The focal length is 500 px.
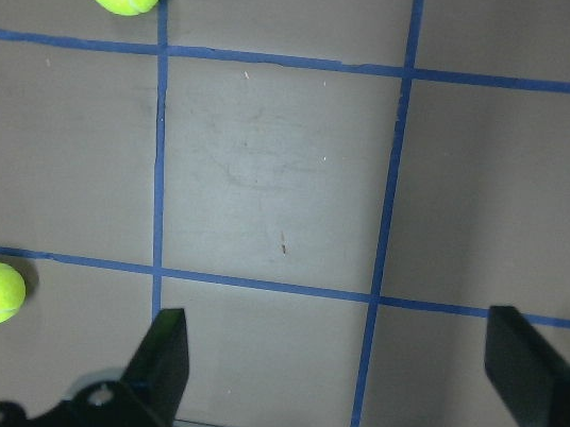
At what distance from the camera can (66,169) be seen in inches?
21.00

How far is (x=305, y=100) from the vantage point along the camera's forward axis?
0.481 meters

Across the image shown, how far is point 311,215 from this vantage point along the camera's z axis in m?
0.515

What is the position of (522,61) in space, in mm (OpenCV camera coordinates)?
(219, -140, 447)

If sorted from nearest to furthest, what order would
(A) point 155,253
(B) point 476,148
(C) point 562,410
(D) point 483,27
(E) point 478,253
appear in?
(C) point 562,410, (D) point 483,27, (B) point 476,148, (E) point 478,253, (A) point 155,253

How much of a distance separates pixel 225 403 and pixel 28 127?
0.377 meters

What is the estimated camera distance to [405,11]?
446 mm

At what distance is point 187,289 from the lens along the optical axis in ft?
1.828

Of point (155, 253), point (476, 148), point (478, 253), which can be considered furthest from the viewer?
point (155, 253)

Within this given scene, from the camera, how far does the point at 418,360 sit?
0.548 metres

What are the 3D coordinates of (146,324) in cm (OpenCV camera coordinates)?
(-15.8, 12.6, 57.7)

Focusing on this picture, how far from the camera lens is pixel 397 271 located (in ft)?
1.709

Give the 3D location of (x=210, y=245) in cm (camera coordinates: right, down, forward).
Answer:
(-8.0, 3.5, 53.9)

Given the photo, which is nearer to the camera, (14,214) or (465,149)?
(465,149)

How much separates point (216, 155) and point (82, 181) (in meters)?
0.150

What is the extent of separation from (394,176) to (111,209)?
0.987 ft

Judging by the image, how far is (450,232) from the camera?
1.646 ft

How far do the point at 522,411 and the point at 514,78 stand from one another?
0.405m

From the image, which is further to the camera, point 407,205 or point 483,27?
point 407,205

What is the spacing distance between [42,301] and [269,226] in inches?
11.17

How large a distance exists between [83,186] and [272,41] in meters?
0.253

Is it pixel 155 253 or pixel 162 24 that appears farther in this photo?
pixel 155 253

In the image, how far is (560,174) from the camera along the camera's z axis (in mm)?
472
